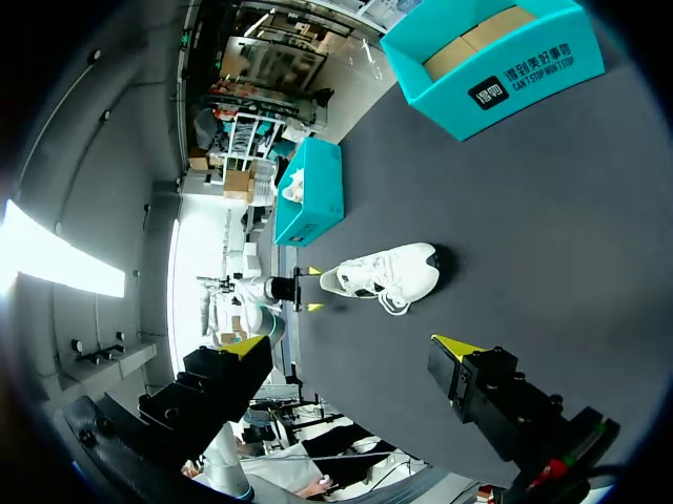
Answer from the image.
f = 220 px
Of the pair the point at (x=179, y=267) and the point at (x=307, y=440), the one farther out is the point at (x=179, y=267).
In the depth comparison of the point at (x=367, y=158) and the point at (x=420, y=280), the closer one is the point at (x=420, y=280).
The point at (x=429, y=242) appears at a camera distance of 40.2 centimetres.
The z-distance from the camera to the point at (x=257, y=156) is 373.9 centimetres.
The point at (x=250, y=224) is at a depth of 372.1 centimetres.
